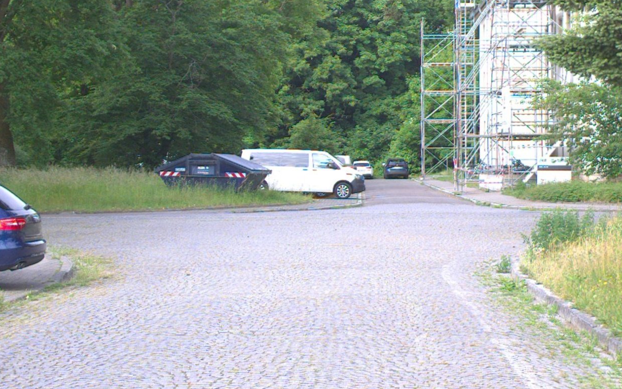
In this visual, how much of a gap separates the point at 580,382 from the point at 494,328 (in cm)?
371

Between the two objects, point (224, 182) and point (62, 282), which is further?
point (224, 182)

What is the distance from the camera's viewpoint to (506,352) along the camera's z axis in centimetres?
1400

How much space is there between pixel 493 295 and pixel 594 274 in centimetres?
127

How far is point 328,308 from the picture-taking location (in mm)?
17801

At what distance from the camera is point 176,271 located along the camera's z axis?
24.6 m

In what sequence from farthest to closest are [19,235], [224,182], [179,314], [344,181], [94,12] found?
[94,12] → [344,181] → [224,182] → [19,235] → [179,314]

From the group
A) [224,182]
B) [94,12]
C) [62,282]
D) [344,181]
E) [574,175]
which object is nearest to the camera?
[62,282]

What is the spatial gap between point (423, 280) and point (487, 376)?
9.89 meters

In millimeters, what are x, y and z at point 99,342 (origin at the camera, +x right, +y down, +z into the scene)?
(-1781, 1236, 14587)

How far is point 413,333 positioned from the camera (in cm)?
1571

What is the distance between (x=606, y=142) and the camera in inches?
2314

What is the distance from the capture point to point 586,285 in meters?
19.2

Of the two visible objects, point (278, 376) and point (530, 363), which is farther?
point (530, 363)

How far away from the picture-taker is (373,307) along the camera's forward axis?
1793 cm

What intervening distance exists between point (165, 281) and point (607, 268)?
613cm

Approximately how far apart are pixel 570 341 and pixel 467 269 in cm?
924

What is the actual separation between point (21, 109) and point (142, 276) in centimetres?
5040

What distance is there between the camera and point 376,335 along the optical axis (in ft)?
50.3

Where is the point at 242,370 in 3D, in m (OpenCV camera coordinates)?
(-0.50, 1.26, 12.51)

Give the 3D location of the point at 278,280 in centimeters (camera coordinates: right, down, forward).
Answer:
(-43, 112, 2243)

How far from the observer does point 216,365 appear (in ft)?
42.1
